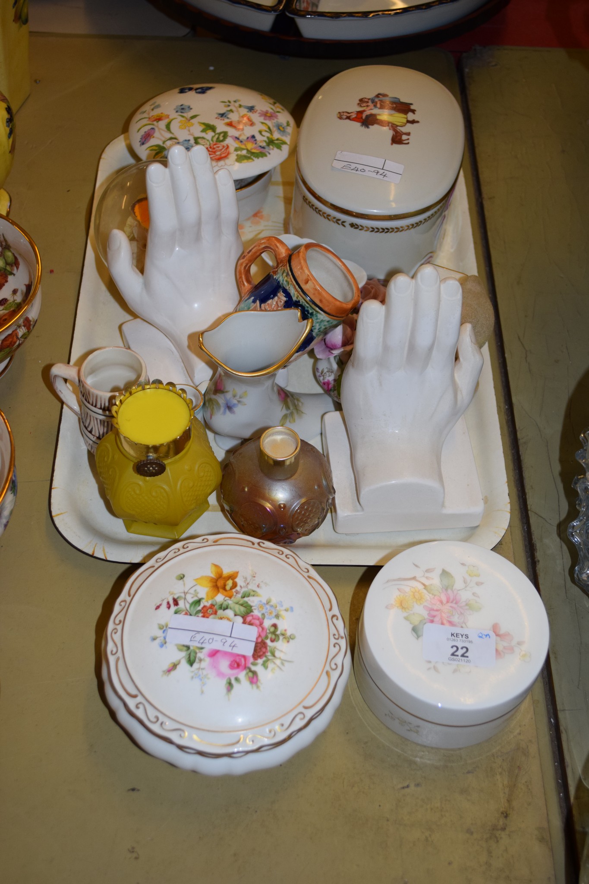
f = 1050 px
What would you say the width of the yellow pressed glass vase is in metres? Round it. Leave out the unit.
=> 0.07
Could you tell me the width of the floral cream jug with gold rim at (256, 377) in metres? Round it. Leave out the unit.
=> 0.08
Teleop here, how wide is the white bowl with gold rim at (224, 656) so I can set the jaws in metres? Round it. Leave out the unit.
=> 0.14
